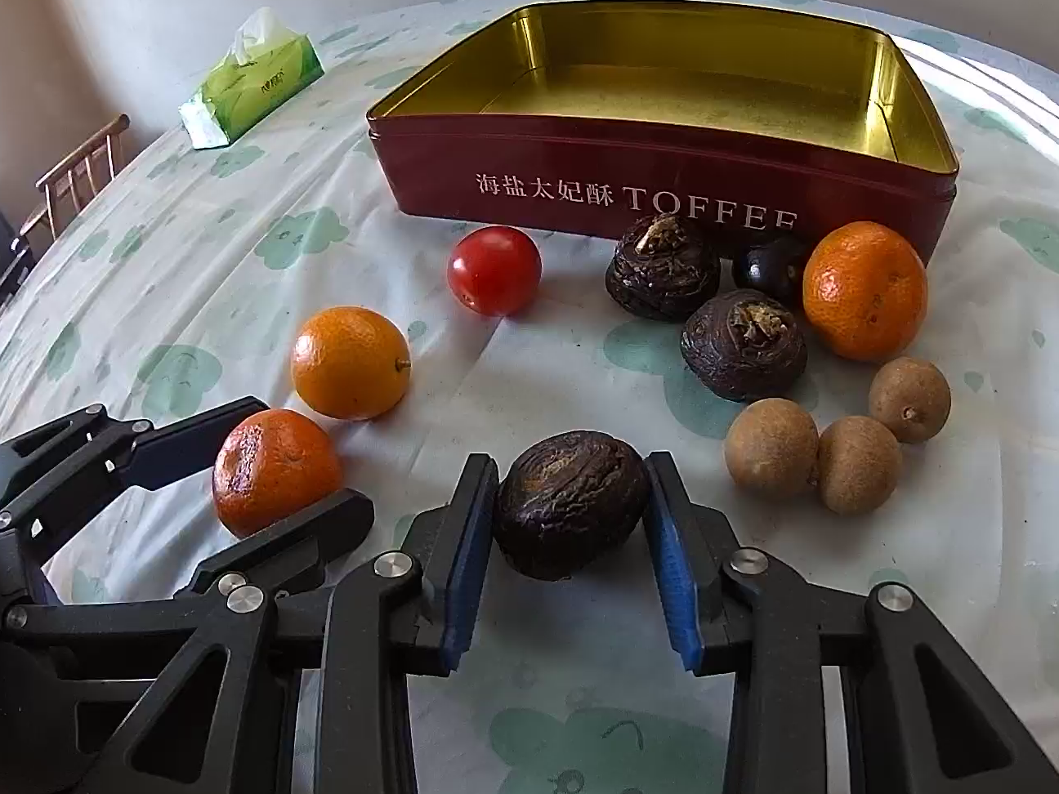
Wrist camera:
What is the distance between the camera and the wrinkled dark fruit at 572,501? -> ~9.9 cm
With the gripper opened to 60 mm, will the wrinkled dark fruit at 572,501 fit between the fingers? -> yes
